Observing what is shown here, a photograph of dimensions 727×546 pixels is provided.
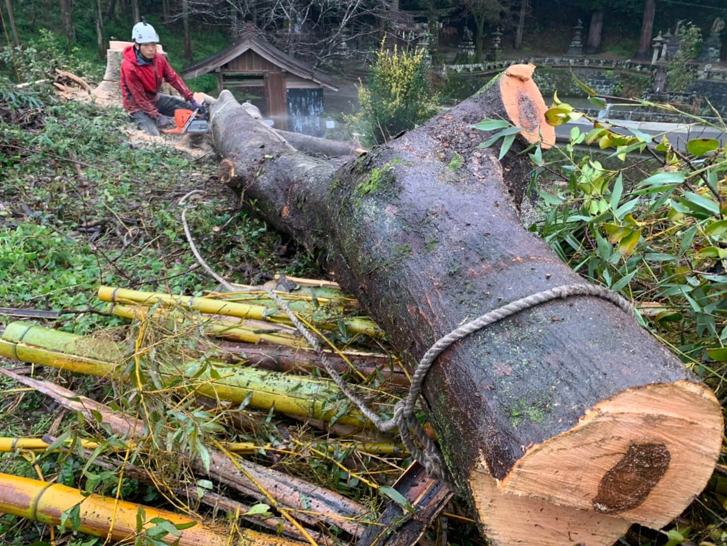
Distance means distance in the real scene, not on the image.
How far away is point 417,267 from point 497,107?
1.02 meters

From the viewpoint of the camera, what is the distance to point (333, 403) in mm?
1835

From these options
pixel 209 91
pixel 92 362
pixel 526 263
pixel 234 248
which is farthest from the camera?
pixel 209 91

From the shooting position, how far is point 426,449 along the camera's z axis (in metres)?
1.42

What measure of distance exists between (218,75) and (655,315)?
8.65m

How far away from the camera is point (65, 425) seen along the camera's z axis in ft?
6.65

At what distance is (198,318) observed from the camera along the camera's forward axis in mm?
2182

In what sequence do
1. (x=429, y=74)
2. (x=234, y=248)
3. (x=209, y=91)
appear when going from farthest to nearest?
(x=209, y=91) > (x=429, y=74) > (x=234, y=248)

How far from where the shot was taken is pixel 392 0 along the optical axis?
15117 millimetres

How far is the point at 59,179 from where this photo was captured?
458 cm

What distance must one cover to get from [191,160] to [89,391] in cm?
443

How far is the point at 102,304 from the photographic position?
2.79 metres

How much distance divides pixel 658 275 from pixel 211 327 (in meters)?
1.89

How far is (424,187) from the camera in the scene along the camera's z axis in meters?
1.82

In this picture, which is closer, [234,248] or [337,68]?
[234,248]

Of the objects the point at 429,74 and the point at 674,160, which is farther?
the point at 429,74

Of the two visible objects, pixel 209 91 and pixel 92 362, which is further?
pixel 209 91

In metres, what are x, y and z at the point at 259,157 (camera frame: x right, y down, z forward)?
(-0.80, -0.88, 3.71)

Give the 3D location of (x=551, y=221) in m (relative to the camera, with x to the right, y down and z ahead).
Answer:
(0.78, -0.21, 2.02)

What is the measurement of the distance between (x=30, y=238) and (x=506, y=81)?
133 inches

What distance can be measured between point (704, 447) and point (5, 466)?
2309 millimetres

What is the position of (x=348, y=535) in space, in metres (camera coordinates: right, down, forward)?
(-0.05, 0.85, 1.57)

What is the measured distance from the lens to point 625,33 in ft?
79.1
